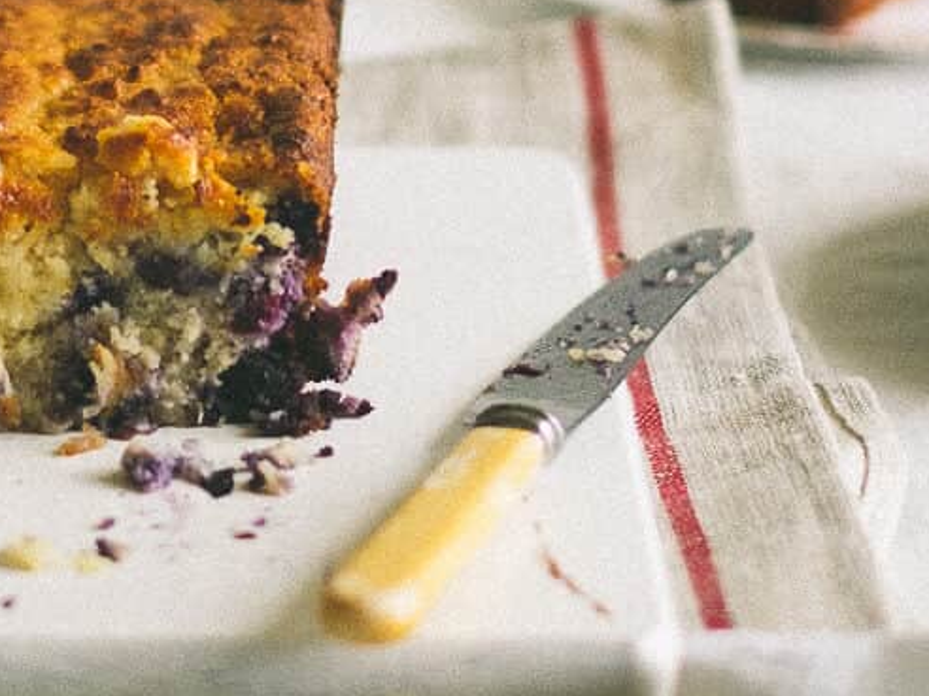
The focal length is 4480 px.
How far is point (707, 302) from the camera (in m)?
0.872
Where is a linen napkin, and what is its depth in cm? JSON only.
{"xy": [692, 408], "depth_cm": 83.1}
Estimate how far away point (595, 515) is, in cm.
77.0
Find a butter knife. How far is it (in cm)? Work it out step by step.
Pixel: (514, 438)
Edge pixels: (335, 630), (712, 227)
Size in the image = √((712 - 335)² + (630 - 227)²) = 552 px
Physical size ≈ 9.6 cm
Distance from the camera = focal length · physical size / size in the image = 4480 · 9.6 / 552 = 77.9 cm
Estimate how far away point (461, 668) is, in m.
0.733
